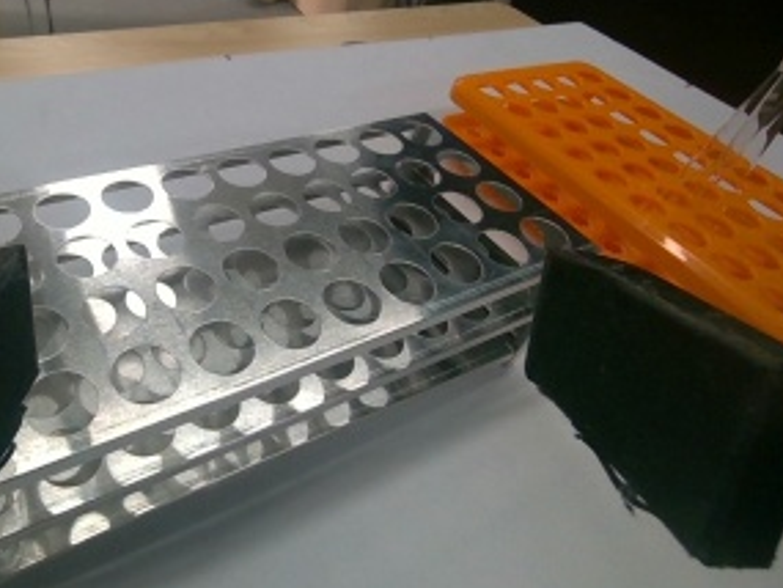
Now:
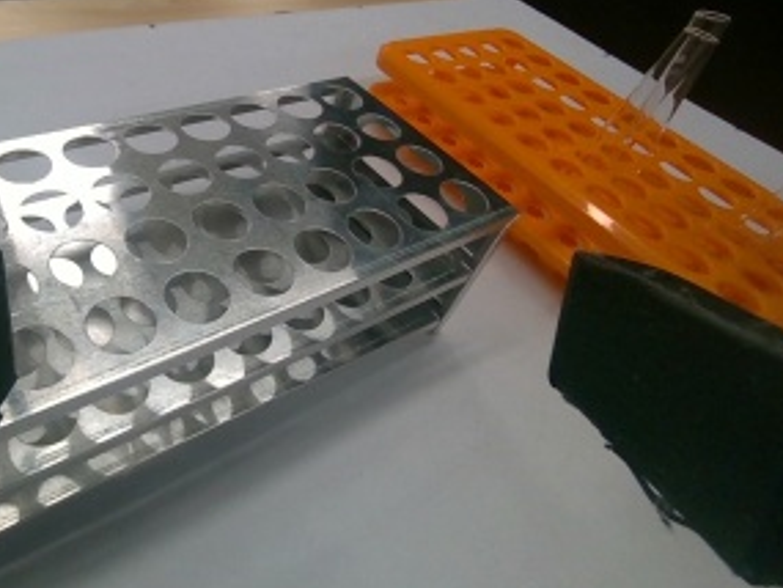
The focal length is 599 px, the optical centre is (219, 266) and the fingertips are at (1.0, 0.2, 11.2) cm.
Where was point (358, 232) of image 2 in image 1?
[438, 267]
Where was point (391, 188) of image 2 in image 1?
[471, 224]
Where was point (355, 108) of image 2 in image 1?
[434, 144]
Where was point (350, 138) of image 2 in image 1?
[426, 172]
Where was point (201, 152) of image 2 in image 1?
[290, 185]
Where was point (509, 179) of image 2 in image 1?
[585, 214]
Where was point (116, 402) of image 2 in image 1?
[219, 417]
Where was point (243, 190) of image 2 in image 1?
[330, 224]
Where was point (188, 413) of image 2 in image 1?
[268, 435]
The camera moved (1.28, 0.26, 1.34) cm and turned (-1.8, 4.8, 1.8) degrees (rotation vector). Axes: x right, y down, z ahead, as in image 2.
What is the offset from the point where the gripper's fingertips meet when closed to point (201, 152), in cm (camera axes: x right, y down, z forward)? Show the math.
Match in image 1: (290, 185)
Lens distortion: small
Without the rotation = (290, 185) rotated by (1.8, -4.8, -1.8) degrees = (237, 165)
Disparity in x = 237 - 201 = 36 px
Pixels from centre = 237 - 219 = 18 px
Depth = (focal length * move right - pixels from centre * move ahead) / disparity = (599 * 1.28 - 18 * 1.34) / 36 = (766.72 - 24.12) / 36 = 742.6 / 36 = 20.6 cm
Right of the camera = (x - centre x) * depth / focal length = (201 - 219) * 20.6 / 599 = -0.6 cm
Down from the camera = (y - centre y) * depth / focal length = (152 - 266) * 20.6 / 599 = -3.9 cm
From the fingertips = (right, down, depth) - fingertips = (-0.6, -3.9, 20.6) - (1.0, 0.2, 11.2) = (-1.6, -4.1, 9.4) cm
If I closed now, would that point be between the fingertips? no
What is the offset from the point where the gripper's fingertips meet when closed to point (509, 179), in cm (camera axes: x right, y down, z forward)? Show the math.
Match in image 1: (585, 214)
Lens distortion: small
Without the rotation = (585, 214) rotated by (1.8, -4.8, -1.8) degrees = (518, 188)
Disparity in x = 518 - 509 = 9 px, too small to triangulate
Estimated depth: about 32.7 cm
Right of the camera: about 16.0 cm
Down from the camera: about -4.8 cm
From the fingertips = (right, down, depth) - fingertips = (16.0, -4.8, 32.7) - (1.0, 0.2, 11.2) = (15.0, -5.0, 21.5) cm
If I closed now, would that point be between the fingertips? no
